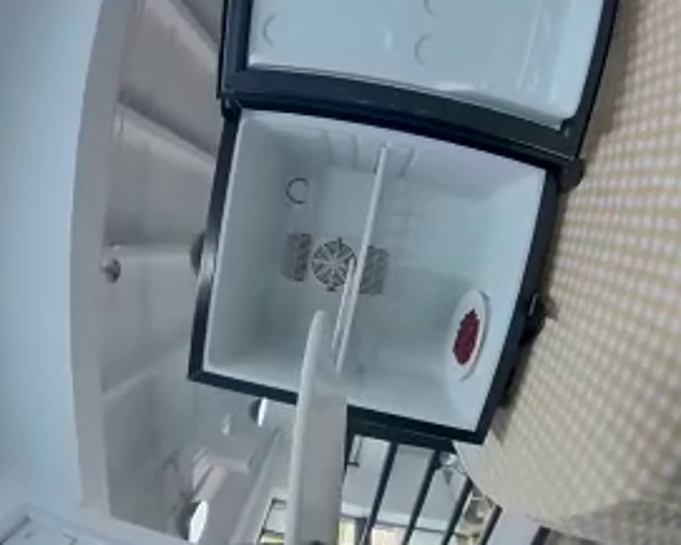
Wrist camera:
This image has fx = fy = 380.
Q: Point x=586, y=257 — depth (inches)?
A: Approximately 17.5 inches.
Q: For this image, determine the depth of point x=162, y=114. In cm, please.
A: Approximately 374.2 centimetres.
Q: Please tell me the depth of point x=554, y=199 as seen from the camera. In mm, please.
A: Approximately 506 millimetres.
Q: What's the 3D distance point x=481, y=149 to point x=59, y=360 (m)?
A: Approximately 1.798 metres.
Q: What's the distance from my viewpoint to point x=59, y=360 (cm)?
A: Approximately 141.9 centimetres.
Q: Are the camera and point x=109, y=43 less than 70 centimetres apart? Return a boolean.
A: False
